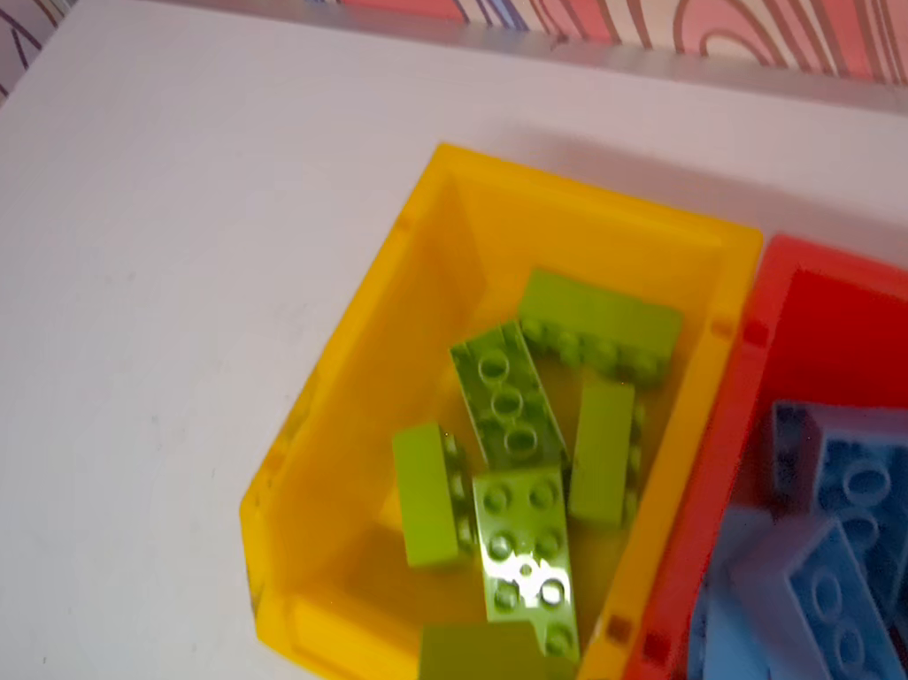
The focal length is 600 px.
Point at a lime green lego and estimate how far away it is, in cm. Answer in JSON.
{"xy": [520, 438], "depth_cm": 23.3}
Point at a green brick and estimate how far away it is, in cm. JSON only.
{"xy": [426, 453], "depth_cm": 22.9}
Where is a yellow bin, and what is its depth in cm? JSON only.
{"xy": [496, 220], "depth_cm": 23.4}
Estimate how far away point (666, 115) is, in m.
0.31
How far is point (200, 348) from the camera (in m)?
0.30
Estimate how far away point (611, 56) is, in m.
0.35
